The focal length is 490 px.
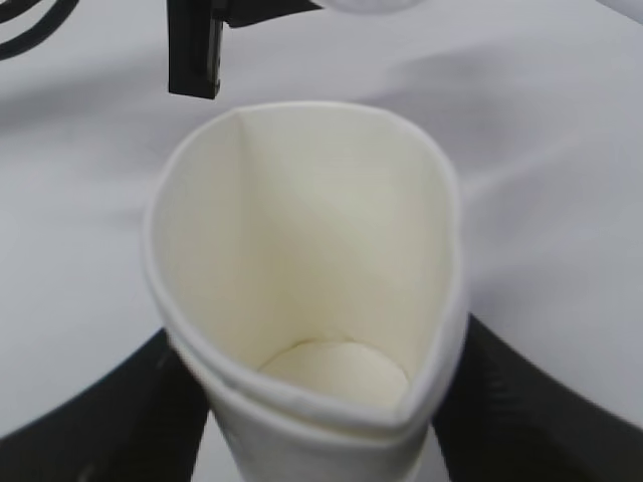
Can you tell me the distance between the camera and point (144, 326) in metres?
0.228

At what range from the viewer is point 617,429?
67mm

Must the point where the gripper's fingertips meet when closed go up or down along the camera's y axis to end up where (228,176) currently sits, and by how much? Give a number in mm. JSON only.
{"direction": "up", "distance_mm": 37}

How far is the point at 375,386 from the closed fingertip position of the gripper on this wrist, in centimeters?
5.0

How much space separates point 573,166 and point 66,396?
278mm

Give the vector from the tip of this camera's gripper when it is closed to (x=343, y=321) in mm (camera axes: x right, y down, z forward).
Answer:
(8, 8, 44)

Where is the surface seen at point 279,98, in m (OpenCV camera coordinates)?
(-0.032, -0.090, 0.359)

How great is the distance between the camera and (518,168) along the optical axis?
0.925 feet

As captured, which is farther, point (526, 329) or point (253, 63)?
point (253, 63)

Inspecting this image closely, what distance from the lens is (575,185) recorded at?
268 millimetres

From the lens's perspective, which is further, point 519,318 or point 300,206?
point 519,318

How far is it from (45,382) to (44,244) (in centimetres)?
8.9

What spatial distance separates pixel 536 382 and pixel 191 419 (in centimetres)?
6.4

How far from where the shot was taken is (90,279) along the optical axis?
0.823 ft

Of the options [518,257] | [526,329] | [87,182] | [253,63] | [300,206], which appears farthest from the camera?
[253,63]

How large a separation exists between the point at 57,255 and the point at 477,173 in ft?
0.770

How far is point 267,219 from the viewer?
0.448ft

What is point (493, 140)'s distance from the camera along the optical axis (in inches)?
11.88

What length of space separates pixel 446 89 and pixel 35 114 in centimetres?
30.1

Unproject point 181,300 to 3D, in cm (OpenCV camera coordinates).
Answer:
(-3.0, 1.6, 10.4)

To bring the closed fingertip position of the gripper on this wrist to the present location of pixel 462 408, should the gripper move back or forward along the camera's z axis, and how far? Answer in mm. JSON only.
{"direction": "back", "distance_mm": 28}

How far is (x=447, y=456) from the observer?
0.337 feet

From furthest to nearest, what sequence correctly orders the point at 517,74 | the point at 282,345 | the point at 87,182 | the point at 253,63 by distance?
1. the point at 253,63
2. the point at 517,74
3. the point at 87,182
4. the point at 282,345

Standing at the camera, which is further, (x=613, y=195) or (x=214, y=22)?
(x=613, y=195)

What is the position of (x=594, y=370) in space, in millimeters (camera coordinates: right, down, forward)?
(106, 58, 195)

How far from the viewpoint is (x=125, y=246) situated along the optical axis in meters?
0.265

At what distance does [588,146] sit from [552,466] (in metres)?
0.273
